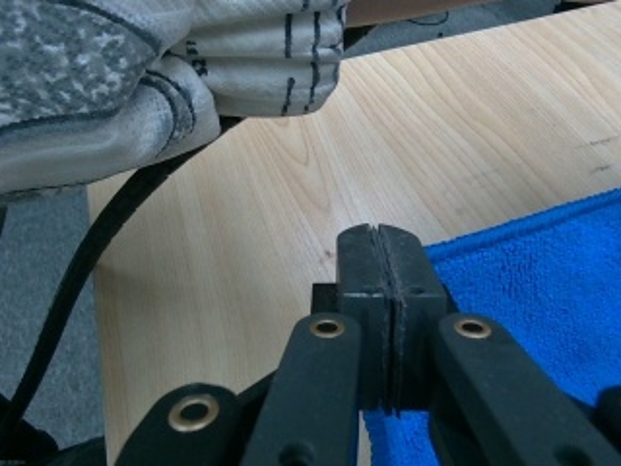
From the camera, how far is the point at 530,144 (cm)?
26.7

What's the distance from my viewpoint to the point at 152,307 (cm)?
21.1

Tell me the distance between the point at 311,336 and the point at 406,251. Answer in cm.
3.6

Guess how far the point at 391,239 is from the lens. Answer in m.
0.103

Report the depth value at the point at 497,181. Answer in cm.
24.9

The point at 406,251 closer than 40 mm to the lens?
No.

